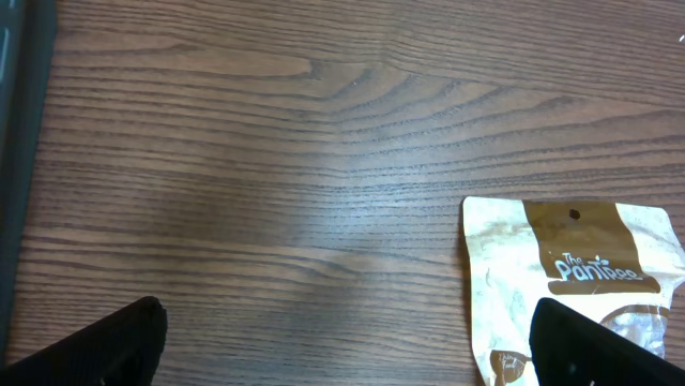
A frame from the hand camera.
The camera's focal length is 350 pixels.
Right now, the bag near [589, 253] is 209 millimetres from the gripper tips.
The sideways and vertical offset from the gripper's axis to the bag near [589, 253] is 162 millimetres right and 63 millimetres down.
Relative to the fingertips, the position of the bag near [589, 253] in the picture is higher.
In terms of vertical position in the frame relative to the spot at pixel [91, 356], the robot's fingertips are further up.
